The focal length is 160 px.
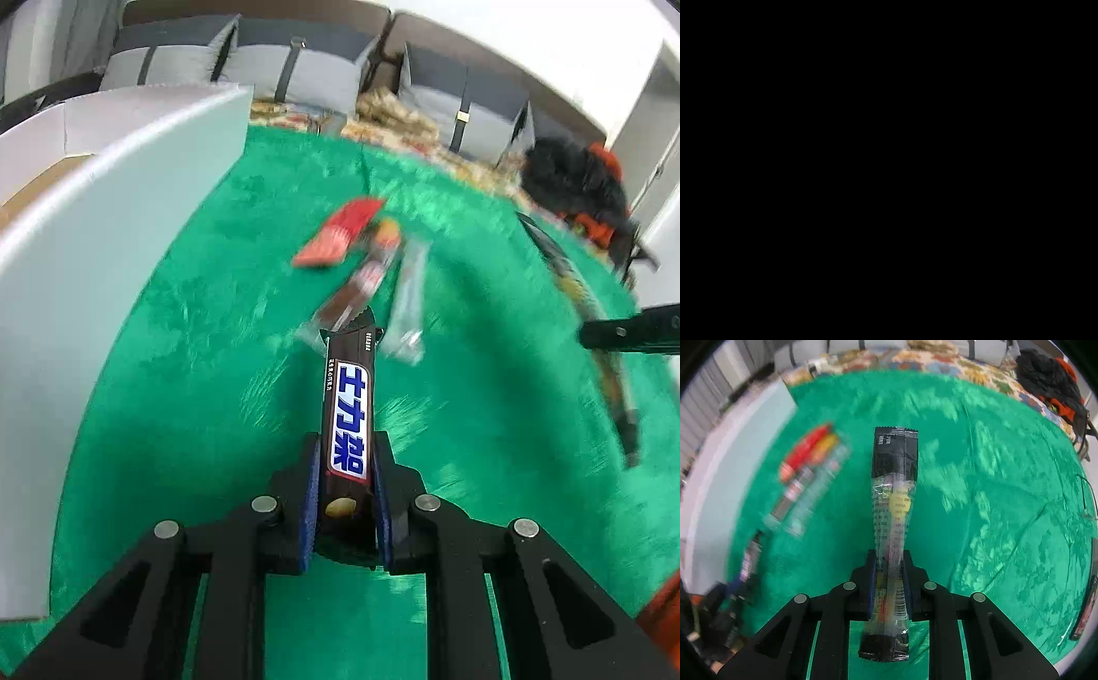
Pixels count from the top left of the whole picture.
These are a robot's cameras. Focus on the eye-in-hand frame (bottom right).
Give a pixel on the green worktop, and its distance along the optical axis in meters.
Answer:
(1006,497), 0.187 meters

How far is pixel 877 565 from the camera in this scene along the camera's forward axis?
9.7 cm

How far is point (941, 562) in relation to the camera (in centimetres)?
17.1

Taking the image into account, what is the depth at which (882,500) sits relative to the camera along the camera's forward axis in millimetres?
104

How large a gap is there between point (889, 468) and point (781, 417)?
1.175 feet

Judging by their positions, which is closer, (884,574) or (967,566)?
(884,574)

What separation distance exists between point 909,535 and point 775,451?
308mm

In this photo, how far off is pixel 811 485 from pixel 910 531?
144 mm

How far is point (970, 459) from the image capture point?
21.2 centimetres

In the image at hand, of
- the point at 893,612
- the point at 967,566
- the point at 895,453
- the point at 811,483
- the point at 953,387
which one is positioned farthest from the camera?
the point at 953,387

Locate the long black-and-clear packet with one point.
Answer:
(893, 507)

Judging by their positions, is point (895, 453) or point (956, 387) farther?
point (956, 387)

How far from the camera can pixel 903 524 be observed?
0.331 ft

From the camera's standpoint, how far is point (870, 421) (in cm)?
25.3

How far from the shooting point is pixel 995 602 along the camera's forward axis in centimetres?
14.5

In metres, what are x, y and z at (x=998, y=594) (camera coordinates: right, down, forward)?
(0.141, 0.102, 0.149)

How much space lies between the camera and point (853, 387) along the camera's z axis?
0.307 m

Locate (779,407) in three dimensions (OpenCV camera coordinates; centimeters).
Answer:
(-24.9, -24.6, 25.1)

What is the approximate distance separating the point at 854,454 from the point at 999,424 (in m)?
0.301
